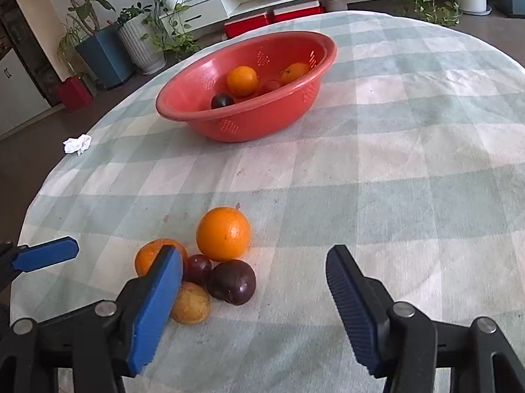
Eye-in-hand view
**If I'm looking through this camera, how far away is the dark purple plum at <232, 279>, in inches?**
6.6 in

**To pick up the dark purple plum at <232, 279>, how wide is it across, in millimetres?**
29 mm

